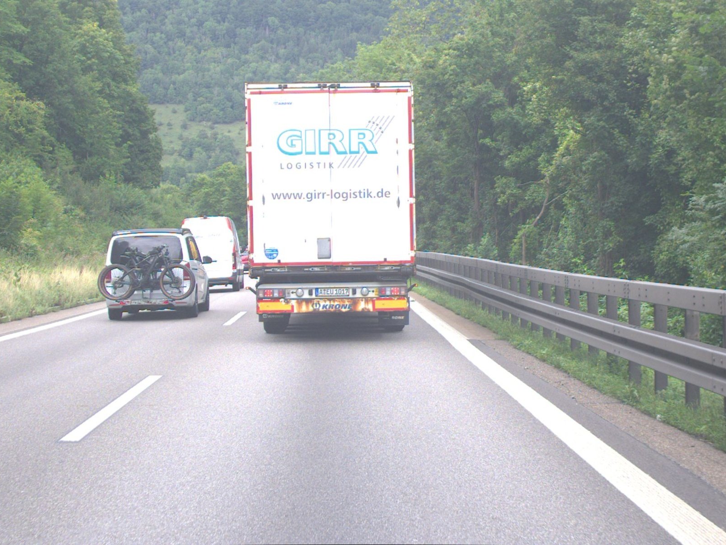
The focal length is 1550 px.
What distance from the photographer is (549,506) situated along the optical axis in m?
8.99

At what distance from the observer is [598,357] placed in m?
18.7

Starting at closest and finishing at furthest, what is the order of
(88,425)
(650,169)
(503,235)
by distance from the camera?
1. (88,425)
2. (650,169)
3. (503,235)

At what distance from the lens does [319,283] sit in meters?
26.6

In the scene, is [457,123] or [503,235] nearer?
[503,235]

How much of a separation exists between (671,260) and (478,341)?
18.4m

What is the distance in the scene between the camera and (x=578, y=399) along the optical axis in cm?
1523

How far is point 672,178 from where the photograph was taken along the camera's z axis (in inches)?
1609

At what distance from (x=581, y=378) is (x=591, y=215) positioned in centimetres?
2962

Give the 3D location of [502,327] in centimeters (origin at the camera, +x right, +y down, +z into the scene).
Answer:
(242, 94, 2702)

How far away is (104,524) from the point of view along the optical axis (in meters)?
8.31

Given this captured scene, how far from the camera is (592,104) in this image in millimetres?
46421

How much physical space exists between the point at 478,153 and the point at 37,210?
24.7 metres

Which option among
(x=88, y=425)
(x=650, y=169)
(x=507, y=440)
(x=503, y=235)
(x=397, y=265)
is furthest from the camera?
(x=503, y=235)

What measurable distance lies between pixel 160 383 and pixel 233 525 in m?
8.57

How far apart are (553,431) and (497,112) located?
5274 centimetres

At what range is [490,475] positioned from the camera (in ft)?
33.8

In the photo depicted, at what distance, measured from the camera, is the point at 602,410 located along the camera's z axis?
14.3 metres

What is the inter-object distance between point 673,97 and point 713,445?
2980 centimetres

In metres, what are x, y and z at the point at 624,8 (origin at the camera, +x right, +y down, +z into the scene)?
(7.31, -7.31, 43.44)

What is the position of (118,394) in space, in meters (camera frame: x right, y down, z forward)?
(-2.45, 1.22, 15.58)

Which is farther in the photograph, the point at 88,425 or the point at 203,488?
the point at 88,425

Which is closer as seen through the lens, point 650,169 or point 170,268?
point 170,268
